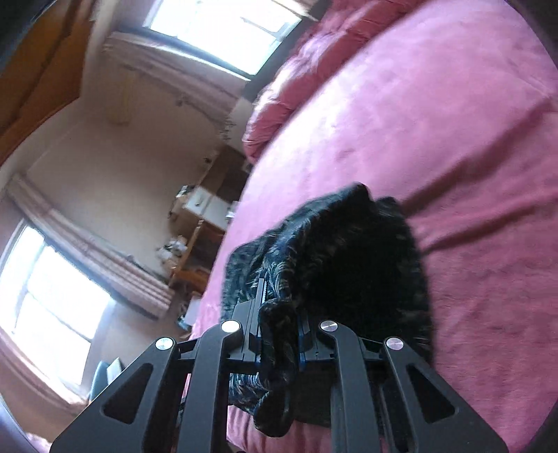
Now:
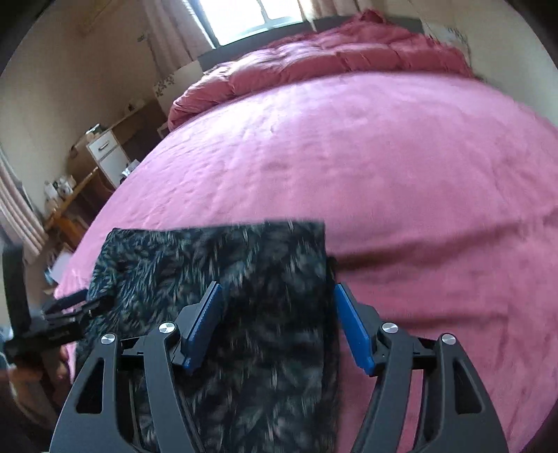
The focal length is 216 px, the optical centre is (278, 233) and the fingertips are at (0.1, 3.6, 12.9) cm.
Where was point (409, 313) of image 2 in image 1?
[475, 226]
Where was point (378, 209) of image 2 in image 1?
[427, 148]
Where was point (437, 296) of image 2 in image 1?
[496, 201]
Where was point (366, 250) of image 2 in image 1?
[426, 185]
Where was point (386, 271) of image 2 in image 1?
[450, 196]
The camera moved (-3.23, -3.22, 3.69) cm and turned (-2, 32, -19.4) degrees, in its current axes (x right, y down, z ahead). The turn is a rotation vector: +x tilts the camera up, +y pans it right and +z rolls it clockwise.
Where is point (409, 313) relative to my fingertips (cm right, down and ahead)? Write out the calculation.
In image 1: (475, 226)
Lens distortion: too large to triangulate
Estimated depth ≈ 12.1 cm
Right of the camera ≈ 8.9 cm
Down from the camera ≈ 5.4 cm
From the fingertips = (right, down, depth) - fingertips = (8.9, 5.4, 12.1) - (0.1, 3.6, 12.9) = (8.8, 1.8, -0.8) cm
Would closing now pinch that exact spot? no
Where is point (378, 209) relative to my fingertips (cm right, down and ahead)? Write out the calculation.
In image 1: (427, 148)
Lens distortion: too large to triangulate
Estimated depth ≈ 18.7 cm
Right of the camera ≈ 9.3 cm
Down from the camera ≈ -2.3 cm
From the fingertips = (right, down, depth) - fingertips = (9.3, -2.3, 18.7) - (0.1, 3.6, 12.9) = (9.2, -5.9, 5.8) cm
Would closing now pinch that exact spot? no
